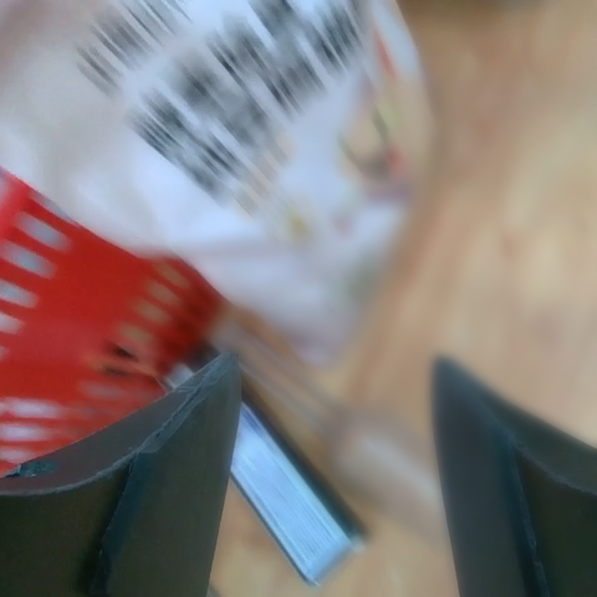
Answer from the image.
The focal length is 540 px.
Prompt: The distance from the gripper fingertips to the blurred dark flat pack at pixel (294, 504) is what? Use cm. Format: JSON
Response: {"estimate_cm": 23.2}

